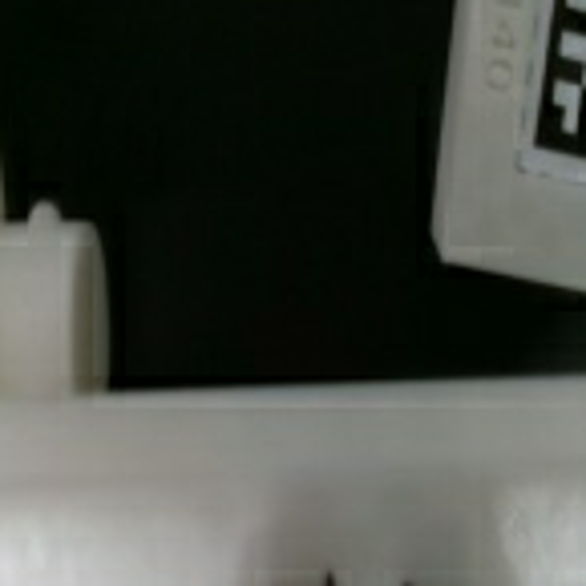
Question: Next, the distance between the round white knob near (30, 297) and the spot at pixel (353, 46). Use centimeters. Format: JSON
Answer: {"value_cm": 7}

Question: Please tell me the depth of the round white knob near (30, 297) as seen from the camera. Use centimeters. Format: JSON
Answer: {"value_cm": 10}

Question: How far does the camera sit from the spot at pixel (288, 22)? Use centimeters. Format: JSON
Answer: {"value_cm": 13}

